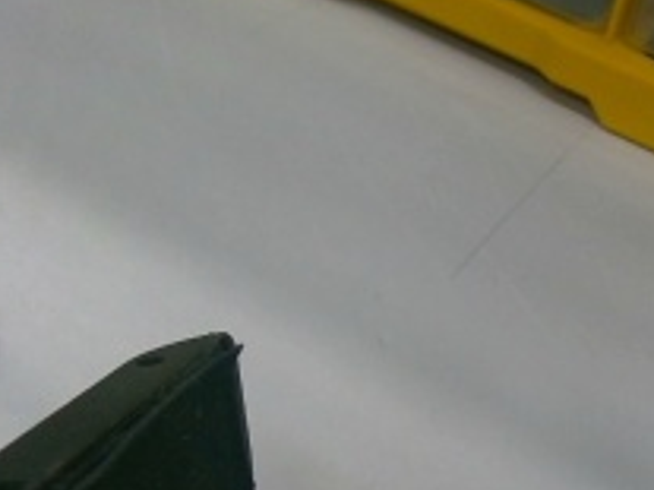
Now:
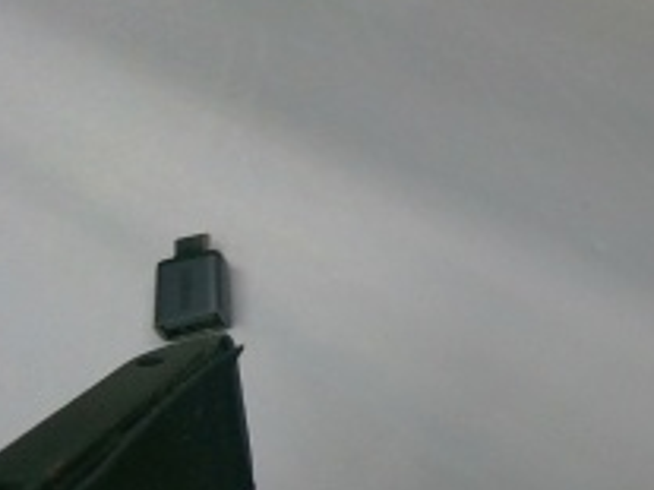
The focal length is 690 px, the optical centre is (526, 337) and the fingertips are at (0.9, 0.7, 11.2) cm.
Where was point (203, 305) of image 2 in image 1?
out of view
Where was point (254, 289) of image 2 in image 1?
[4, 357]
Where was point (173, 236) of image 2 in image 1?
out of view
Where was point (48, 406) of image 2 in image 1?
out of view
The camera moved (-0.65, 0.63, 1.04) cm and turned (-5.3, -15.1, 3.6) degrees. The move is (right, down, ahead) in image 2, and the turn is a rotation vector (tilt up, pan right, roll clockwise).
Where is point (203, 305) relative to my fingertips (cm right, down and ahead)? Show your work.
Same point in image 1: out of view, so can't triangulate
Depth by eye ~ 14.3 cm
Right of the camera = (x - centre x) * depth / focal length = (203 - 526) * 14.3 / 690 = -6.7 cm
Down from the camera = (y - centre y) * depth / focal length = (305 - 337) * 14.3 / 690 = -0.7 cm
From the fingertips = (right, down, depth) - fingertips = (-6.7, -0.7, 14.3) - (0.9, 0.7, 11.2) = (-7.6, -1.4, 3.1) cm
Would the fingertips close on that exact spot? no
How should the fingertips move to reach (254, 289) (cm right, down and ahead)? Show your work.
Same point in image 1: (4, 357)
Lens distortion: small
Without the rotation = (4, 357) rotated by (5.3, 15.1, -3.6) degrees = (247, 317)
Disparity in y = 317 - 289 = 28 px
Pixels from centre = 317 - 337 = -20 px
Depth = (focal length * move down - pixels from centre * move ahead) / disparity = (690 * 0.63 - (-20) * 1.04) / 28 = (434.7 - (-20.8)) / 28 = 455.5 / 28 = 16.3 cm
Right of the camera = (x - centre x) * depth / focal length = (254 - 526) * 16.3 / 690 = -6.4 cm
Down from the camera = (y - centre y) * depth / focal length = (289 - 337) * 16.3 / 690 = -1.1 cm
From the fingertips = (right, down, depth) - fingertips = (-6.4, -1.1, 16.3) - (0.9, 0.7, 11.2) = (-7.3, -1.8, 5.1) cm
Would the fingertips close on that exact spot? no
